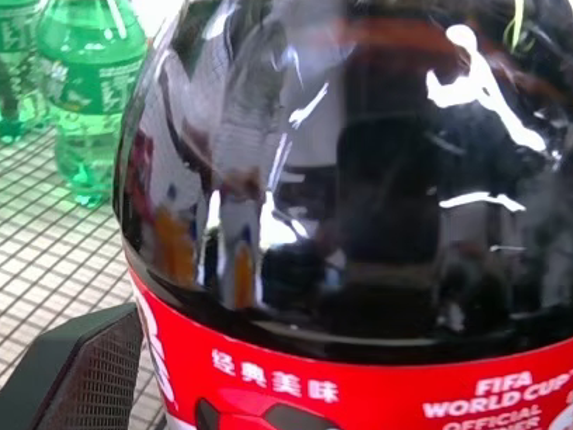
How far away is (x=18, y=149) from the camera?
1.306 feet

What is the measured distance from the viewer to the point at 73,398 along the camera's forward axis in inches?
2.62

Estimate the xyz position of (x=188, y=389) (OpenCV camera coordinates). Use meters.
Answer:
(-0.011, 0.020, 0.061)

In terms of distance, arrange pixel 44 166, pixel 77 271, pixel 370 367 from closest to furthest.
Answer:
1. pixel 370 367
2. pixel 77 271
3. pixel 44 166

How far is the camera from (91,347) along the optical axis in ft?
0.241

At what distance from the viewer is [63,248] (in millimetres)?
327

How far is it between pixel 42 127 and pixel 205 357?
1.354ft

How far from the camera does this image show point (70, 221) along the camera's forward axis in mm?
346

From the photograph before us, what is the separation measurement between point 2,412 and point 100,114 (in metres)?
0.281

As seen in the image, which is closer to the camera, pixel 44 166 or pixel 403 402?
pixel 403 402

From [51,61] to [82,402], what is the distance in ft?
0.929

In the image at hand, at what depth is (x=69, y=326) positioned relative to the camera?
0.258 feet

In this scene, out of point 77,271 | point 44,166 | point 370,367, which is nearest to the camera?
point 370,367

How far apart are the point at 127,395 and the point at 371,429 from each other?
0.150 feet

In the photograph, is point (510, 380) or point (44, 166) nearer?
point (510, 380)

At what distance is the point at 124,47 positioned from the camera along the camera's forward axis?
0.307 metres

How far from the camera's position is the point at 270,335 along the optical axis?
5.2 centimetres

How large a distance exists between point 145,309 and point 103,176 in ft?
1.002

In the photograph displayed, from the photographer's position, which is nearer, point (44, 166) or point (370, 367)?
point (370, 367)

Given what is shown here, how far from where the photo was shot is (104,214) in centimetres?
35.6

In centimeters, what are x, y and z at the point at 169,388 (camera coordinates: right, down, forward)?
(-1.4, 2.1, 6.4)

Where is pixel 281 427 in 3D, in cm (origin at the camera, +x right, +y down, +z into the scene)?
(-0.1, 2.2, 5.6)

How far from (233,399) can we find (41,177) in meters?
0.361
